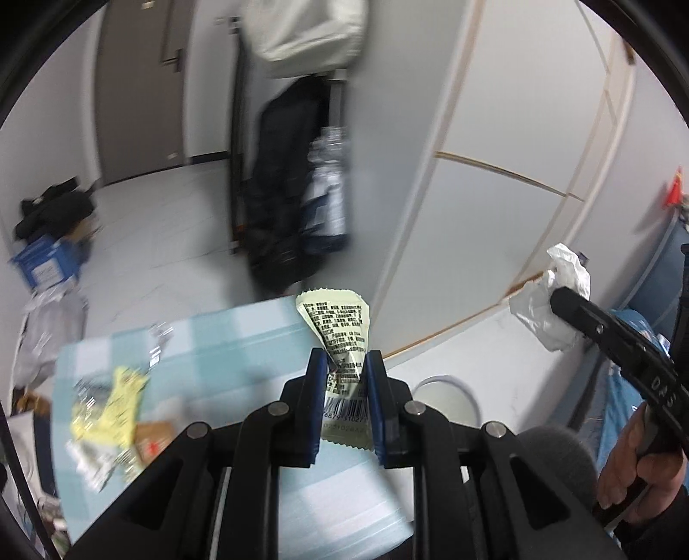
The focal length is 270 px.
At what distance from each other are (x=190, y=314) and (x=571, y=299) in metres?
0.977

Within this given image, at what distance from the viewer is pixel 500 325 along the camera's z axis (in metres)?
1.079

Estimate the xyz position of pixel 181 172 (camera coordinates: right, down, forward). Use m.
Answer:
(-1.274, -0.954, 1.638)

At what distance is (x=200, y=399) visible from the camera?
0.267 m

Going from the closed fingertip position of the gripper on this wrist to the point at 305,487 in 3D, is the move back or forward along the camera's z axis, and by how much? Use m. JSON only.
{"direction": "forward", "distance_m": 0.094}

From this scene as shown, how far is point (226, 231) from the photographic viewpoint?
1182 millimetres

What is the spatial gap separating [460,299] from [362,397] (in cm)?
68.2

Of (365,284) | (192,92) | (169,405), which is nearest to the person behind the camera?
(169,405)

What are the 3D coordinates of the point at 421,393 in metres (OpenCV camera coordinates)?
(0.185, 0.237, 0.579)

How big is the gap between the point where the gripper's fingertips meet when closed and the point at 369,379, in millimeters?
37

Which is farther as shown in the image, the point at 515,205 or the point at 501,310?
the point at 501,310

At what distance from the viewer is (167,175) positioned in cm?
157.6

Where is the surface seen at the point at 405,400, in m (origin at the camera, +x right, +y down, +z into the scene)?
(0.020, 0.035, 0.081)

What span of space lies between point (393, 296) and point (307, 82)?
0.427 m

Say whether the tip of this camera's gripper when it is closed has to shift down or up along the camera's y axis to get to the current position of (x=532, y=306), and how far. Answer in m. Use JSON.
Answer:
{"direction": "up", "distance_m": 0.027}

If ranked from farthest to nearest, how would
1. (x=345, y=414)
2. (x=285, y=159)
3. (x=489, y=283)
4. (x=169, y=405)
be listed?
(x=489, y=283) > (x=285, y=159) > (x=169, y=405) > (x=345, y=414)

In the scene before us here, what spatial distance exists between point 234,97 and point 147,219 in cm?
96.5

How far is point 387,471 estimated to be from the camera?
0.820 ft

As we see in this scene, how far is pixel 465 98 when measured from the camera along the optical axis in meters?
0.235

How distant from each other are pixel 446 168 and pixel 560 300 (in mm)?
268

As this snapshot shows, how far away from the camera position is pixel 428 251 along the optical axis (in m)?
0.437

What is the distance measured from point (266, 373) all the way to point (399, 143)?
0.345 meters

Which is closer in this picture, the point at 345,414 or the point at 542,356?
the point at 345,414

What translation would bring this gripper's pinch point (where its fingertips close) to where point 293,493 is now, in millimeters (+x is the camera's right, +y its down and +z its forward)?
(-53, 175, 87)

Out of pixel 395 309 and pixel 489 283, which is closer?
pixel 395 309

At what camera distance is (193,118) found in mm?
1512

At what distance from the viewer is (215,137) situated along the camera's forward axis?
1.740 metres
